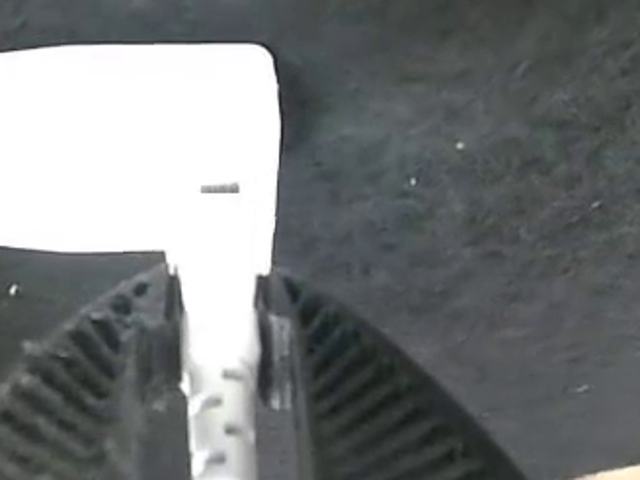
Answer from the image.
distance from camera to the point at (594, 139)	6.4 in
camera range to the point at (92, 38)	5.4 in
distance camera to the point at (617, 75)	6.1 in
